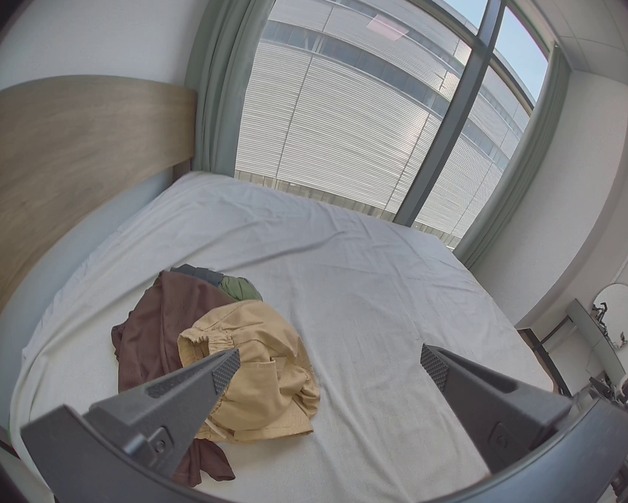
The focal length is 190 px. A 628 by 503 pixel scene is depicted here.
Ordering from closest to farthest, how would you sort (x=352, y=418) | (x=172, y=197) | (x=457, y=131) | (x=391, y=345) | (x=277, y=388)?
1. (x=277, y=388)
2. (x=352, y=418)
3. (x=391, y=345)
4. (x=172, y=197)
5. (x=457, y=131)

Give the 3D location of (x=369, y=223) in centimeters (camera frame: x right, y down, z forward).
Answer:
(36.0, -18.3, 121.2)

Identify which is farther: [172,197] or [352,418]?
[172,197]

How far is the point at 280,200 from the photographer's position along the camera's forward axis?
1058 mm

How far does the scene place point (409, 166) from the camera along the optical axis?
131.5 centimetres

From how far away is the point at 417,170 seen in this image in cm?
133.5

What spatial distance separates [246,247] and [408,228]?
1266mm

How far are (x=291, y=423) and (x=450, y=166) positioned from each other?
1735 mm

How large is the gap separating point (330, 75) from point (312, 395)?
148.7 cm

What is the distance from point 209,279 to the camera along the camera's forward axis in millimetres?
423

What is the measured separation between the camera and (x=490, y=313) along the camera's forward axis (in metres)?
0.78

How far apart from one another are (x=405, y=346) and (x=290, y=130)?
1.28 meters

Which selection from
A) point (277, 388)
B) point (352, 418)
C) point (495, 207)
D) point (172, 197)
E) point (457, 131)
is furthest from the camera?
point (495, 207)

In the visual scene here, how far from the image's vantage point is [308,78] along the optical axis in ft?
3.05

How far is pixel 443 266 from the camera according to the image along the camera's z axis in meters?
1.05

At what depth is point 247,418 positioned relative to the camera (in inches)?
7.73

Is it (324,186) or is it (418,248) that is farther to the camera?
(324,186)

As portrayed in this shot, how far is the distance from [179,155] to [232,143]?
31.0cm

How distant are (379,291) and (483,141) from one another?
62.50 inches

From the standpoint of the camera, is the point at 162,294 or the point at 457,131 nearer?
the point at 162,294

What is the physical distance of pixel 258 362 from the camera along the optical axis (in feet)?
0.71

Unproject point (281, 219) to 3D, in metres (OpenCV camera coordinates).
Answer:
(-0.148, -0.145, 0.874)

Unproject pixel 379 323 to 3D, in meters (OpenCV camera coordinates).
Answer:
(0.196, 0.220, 0.543)
